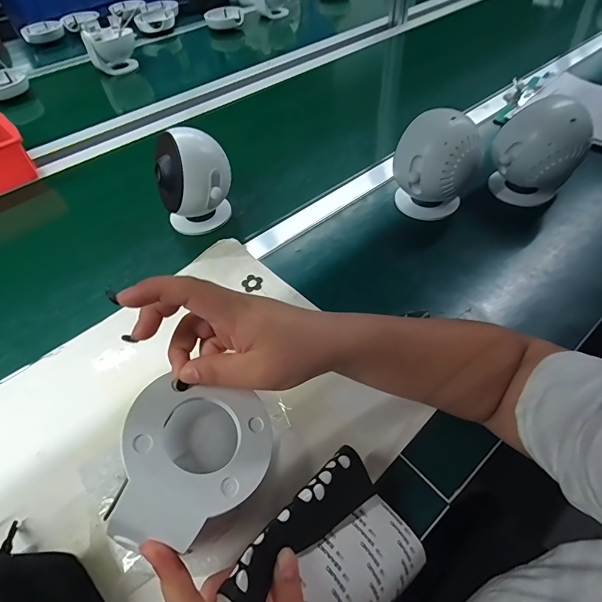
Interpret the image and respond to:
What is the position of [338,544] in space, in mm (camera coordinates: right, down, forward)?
(27, 174, 270)

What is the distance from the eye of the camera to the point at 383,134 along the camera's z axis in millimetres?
1331

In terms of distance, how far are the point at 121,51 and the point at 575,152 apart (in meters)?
1.02

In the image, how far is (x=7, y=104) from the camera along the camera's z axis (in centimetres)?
90.9

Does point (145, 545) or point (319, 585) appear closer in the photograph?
point (145, 545)

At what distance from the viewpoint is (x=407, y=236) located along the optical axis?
1.753 ft

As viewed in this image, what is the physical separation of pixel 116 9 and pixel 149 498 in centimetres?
154.7

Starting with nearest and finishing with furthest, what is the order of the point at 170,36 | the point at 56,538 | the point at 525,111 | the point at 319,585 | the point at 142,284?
the point at 142,284
the point at 319,585
the point at 56,538
the point at 525,111
the point at 170,36

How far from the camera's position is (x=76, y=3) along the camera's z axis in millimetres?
1962

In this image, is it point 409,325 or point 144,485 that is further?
point 409,325

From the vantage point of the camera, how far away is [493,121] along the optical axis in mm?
712

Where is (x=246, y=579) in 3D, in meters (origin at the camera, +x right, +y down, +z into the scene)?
(-0.031, 0.157, 0.214)

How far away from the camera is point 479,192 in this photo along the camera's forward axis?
1.888ft

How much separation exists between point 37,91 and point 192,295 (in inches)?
41.71

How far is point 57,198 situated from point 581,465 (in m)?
1.00

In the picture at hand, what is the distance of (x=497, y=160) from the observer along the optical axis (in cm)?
53.4

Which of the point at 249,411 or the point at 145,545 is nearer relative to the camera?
the point at 145,545

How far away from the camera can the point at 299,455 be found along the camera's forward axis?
34.8 centimetres

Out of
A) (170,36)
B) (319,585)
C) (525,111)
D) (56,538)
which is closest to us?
(319,585)

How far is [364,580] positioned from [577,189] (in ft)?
1.94

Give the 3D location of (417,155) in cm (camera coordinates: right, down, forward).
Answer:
(14.7, -18.4, 47.9)

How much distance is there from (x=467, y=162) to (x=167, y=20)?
1.13 meters

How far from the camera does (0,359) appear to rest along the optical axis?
2.829 feet
